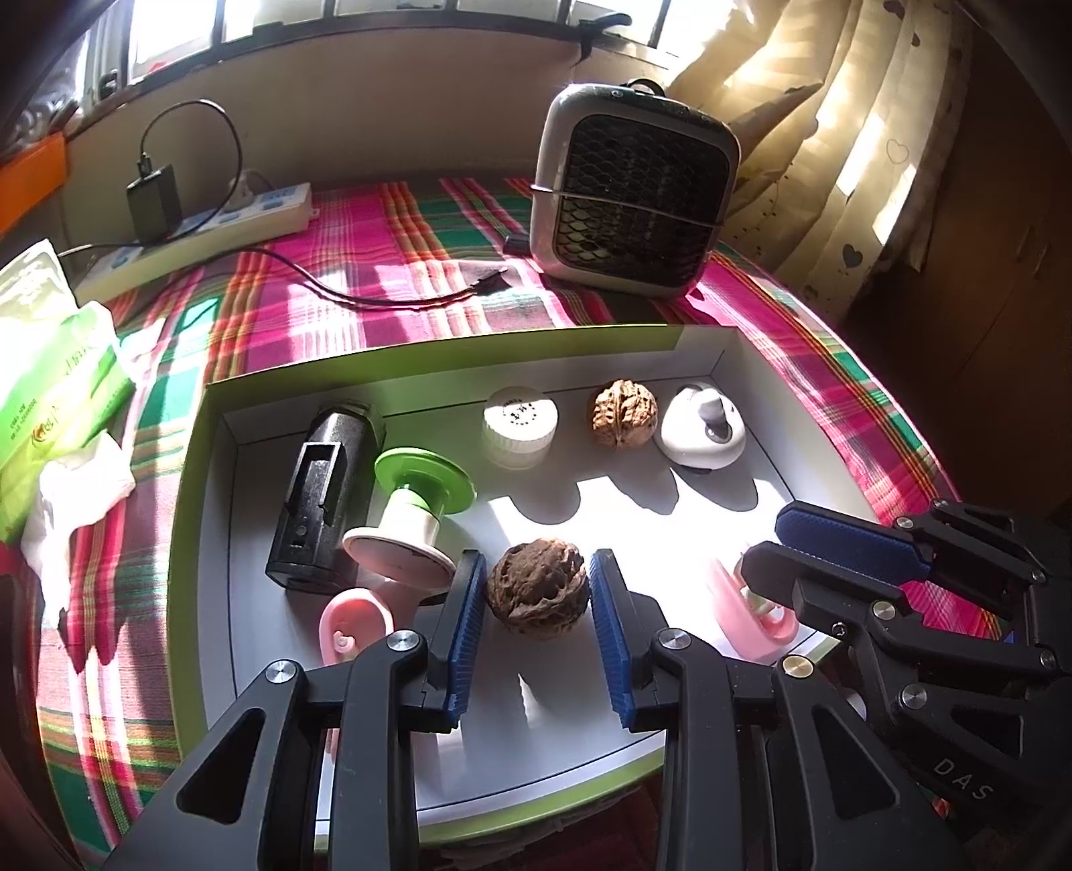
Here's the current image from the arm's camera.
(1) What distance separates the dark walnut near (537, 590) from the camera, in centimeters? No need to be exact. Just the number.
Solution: 10
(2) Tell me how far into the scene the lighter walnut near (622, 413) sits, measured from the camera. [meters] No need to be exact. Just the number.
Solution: 0.15
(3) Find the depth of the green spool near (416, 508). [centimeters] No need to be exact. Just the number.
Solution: 11
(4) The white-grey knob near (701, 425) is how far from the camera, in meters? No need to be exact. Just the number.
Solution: 0.16
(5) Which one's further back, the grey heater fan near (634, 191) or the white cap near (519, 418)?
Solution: grey heater fan
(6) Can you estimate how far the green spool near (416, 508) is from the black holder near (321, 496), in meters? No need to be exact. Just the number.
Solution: 0.03
